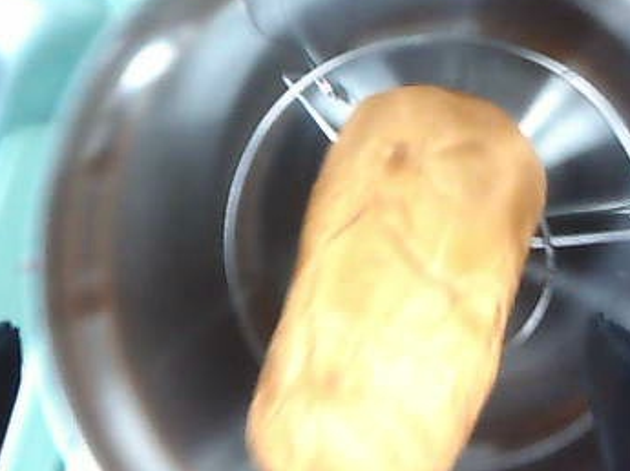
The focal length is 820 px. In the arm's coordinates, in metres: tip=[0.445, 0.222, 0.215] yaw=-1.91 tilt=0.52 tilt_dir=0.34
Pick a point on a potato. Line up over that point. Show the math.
Potato: at (378, 375)
Spot straight below the gripper: (375, 305)
Offset right in the picture ≈ 0.001 m
Offset up in the picture ≈ -0.014 m
Picture right, in the arm's axes = (cos(yaw), sin(yaw)) = (cos(-1.91), sin(-1.91)) = (-0.333, -0.943)
Picture up, in the arm's axes = (-sin(yaw), cos(yaw)) = (0.943, -0.333)
Move = offset right × picture right + offset up × picture up = 0.001 × (-0.333, -0.943) + (-0.014) × (0.943, -0.333) = (-0.014, 0.004) m
New position = tip + move = (0.445, 0.222) + (-0.014, 0.004) = (0.431, 0.226) m
Length of the move = √((-0.014)² + 0.004²) = 0.015 m
Lined up before moving (within 0.02 m)? 0.015 < 0.02, so yes
